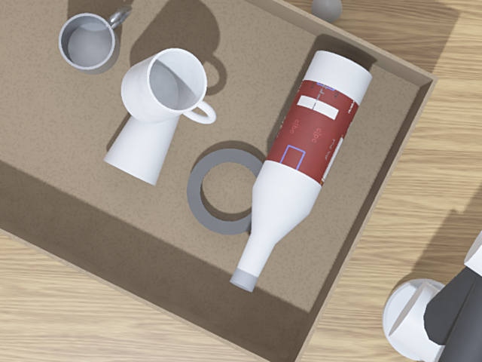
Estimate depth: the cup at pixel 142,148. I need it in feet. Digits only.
7.8
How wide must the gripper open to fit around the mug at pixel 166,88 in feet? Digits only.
0.4
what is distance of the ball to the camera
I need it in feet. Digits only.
7.9
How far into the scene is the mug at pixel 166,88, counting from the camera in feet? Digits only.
7.8
